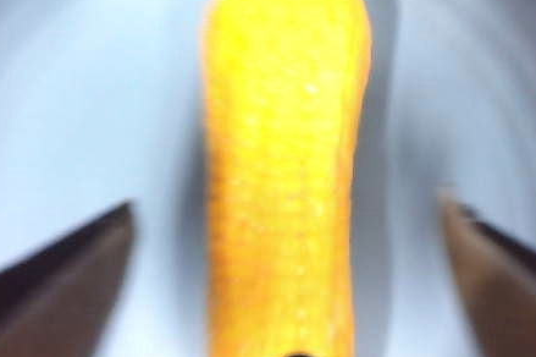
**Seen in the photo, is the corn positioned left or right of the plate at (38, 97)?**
right

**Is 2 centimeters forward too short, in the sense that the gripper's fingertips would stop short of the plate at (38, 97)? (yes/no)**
yes

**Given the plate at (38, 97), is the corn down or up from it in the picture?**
down

